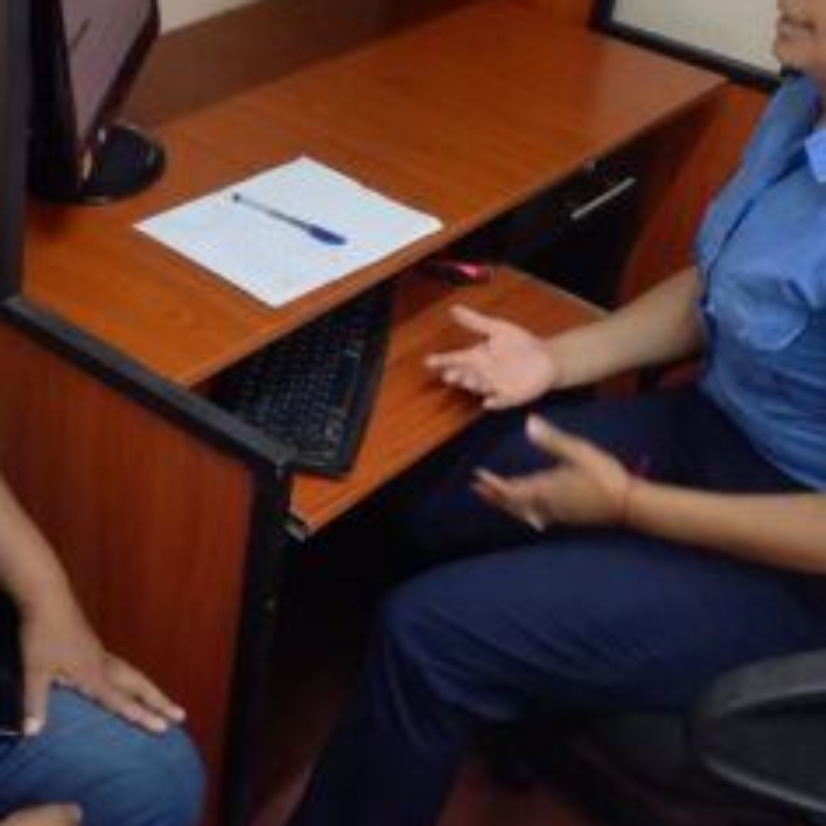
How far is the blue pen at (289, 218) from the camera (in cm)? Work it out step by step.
Edges: (232, 194), (344, 244)
Actual size across the view ≈ 14.0 cm
Apparent size = √((344 − 232)² + (244 − 194)²) = 123 px
Focal length ≈ 1430 px
Distance = focal length × actual size ÷ apparent size = 1430 × 14.0 ÷ 123 = 162.8 cm
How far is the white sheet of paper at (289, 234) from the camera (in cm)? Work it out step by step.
Edges: (137, 228), (439, 222)
Actual size across the view ≈ 34.1 cm
Apparent size = √((439 − 137)² + (228 − 222)²) = 302 px
Distance = focal length × actual size ÷ apparent size = 1430 × 34.1 ÷ 302 = 161.5 cm
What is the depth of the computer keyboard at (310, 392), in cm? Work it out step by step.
Edges: (205, 394), (394, 288)
Actual size across the view ≈ 24.1 cm
Apparent size = √((394 − 205)² + (394 − 288)²) = 217 px
Distance = focal length × actual size ÷ apparent size = 1430 × 24.1 ÷ 217 = 158.8 cm
